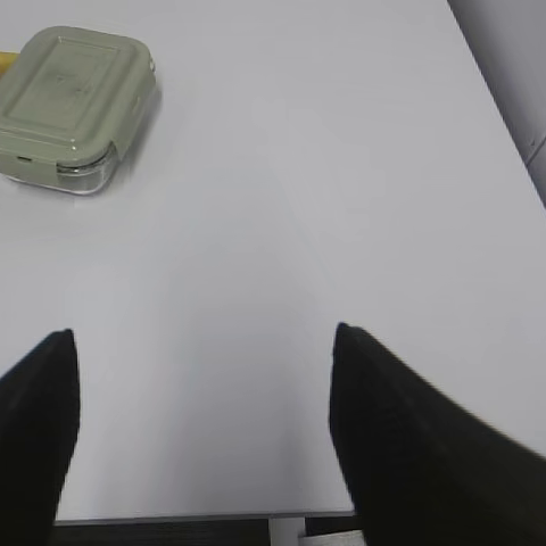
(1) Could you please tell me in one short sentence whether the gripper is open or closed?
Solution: The gripper is open.
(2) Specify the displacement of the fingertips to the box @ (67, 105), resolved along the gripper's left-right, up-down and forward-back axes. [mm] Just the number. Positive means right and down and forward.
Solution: (-94, -1, +323)
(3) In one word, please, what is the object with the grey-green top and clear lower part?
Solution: Container
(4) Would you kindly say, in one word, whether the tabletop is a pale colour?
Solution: Yes
